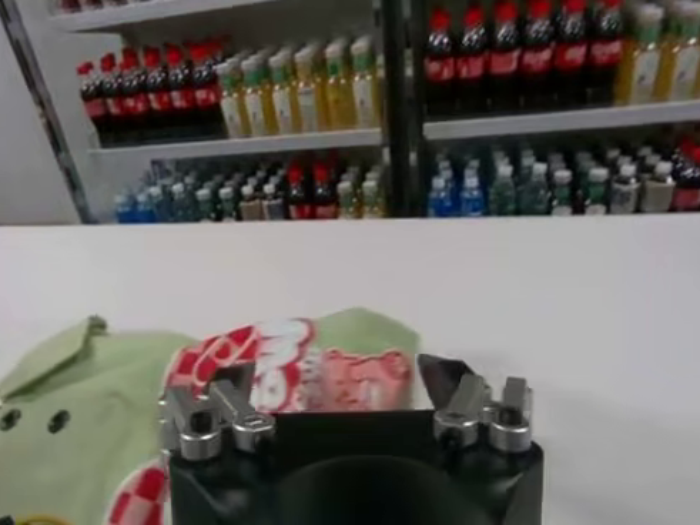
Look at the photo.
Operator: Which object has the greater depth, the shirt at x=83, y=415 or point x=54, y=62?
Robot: point x=54, y=62
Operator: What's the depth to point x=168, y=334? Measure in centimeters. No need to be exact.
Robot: 38 cm
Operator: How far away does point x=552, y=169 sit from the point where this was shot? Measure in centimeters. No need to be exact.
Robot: 121 cm
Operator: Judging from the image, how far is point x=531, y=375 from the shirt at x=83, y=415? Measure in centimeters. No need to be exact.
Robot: 30 cm
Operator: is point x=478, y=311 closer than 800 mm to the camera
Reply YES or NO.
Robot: YES
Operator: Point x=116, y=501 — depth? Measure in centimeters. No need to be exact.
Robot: 25 cm
